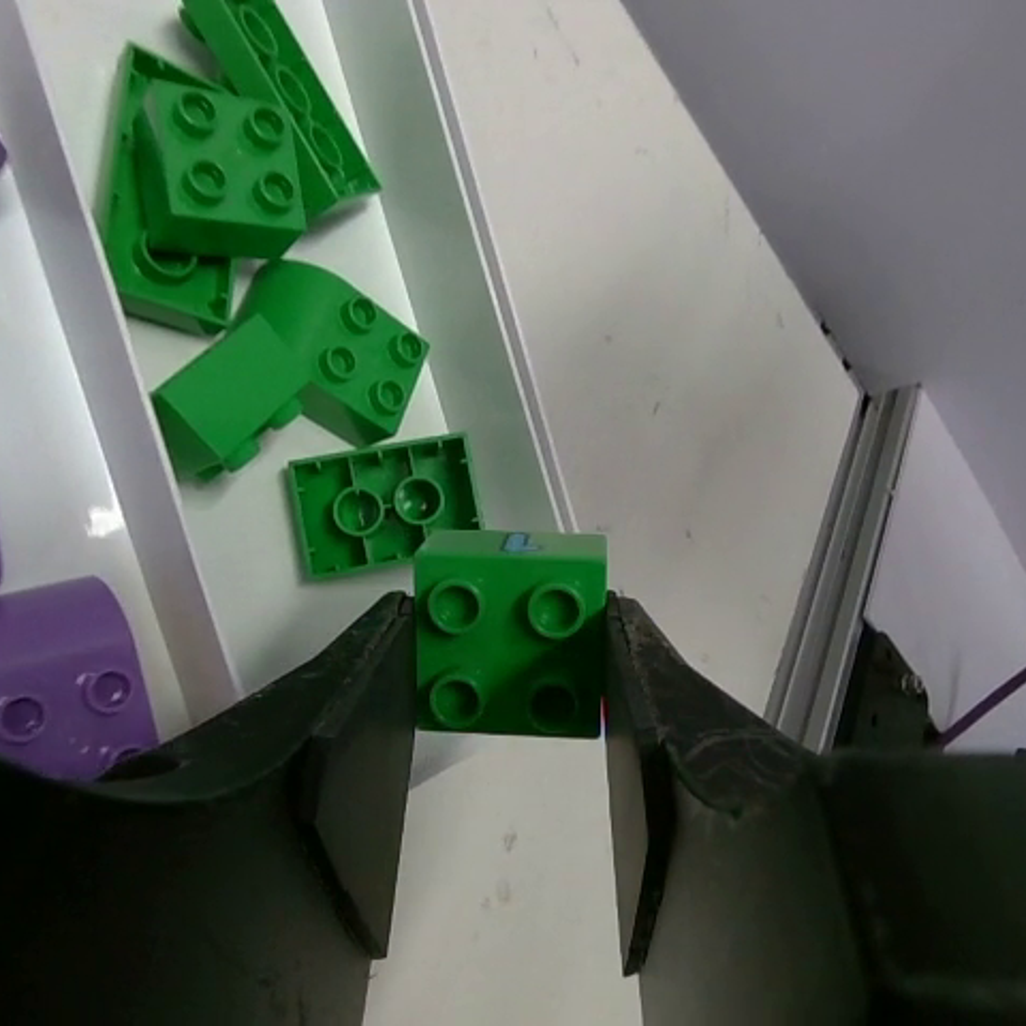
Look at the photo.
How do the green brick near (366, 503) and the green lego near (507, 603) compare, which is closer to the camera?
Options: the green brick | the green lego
the green lego
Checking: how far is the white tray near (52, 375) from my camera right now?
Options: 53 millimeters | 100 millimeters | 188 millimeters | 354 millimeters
188 millimeters
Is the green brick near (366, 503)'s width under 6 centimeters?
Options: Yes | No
Yes
